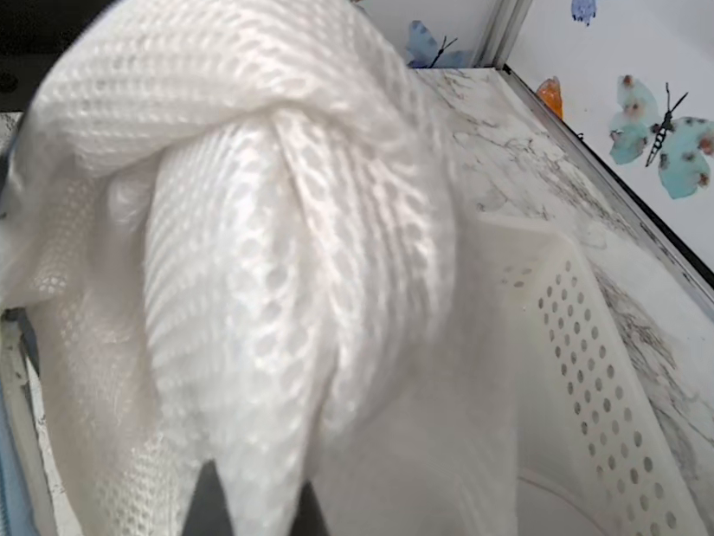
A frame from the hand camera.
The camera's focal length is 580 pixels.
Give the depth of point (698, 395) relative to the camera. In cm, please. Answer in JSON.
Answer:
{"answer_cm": 55.6}
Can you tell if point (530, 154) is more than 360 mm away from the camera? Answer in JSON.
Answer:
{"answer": true}
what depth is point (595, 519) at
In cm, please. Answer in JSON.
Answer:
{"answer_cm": 44.5}
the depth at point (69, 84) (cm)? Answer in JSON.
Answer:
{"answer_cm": 9.1}
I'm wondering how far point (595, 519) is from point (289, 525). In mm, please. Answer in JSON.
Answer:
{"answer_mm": 415}
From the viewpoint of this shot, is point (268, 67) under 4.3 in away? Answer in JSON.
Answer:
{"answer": true}
